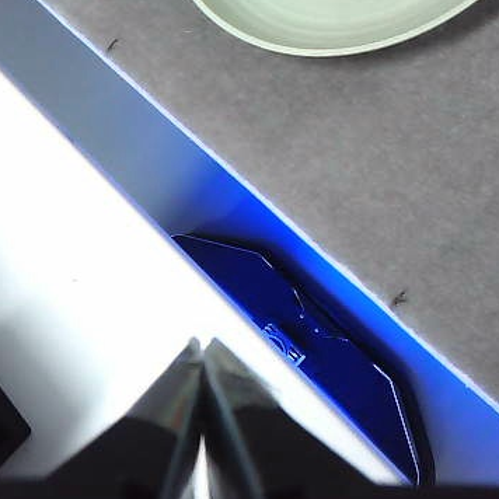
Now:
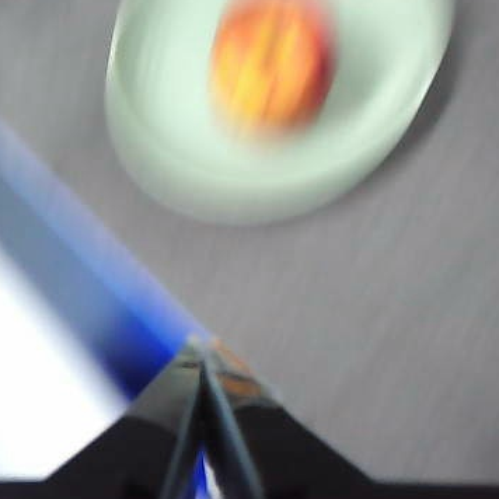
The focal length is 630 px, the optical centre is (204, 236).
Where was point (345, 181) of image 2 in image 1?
[450, 26]
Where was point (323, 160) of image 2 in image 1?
[423, 1]
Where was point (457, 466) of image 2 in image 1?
out of view
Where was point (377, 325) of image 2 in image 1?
[483, 193]
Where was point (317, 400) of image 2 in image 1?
[411, 275]
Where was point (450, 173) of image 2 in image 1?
out of view
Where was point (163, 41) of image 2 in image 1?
out of view
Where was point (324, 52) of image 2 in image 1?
out of view
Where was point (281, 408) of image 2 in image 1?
on the gripper
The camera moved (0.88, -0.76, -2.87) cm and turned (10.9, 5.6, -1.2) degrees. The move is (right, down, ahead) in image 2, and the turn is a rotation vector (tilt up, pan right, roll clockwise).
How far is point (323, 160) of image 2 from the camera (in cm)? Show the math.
In image 1: (423, 1)
Lens distortion: small
Without the rotation = (423, 1) rotated by (-10.9, -5.6, 1.2) degrees = (350, 138)
Disparity in x = 350 - 323 = 27 px
Pixels from centre = 350 - 204 = 146 px
Depth = (focal length · move right - pixels from centre · move ahead) / disparity = (630 · 0.88 - 146 · (-2.87)) / 27 = (554.4 - (-419.02)) / 27 = 973.42 / 27 = 36.1 cm
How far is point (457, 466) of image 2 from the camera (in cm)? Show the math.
In image 1: out of view, so can't triangulate
Estimated depth ≈ 30.2 cm
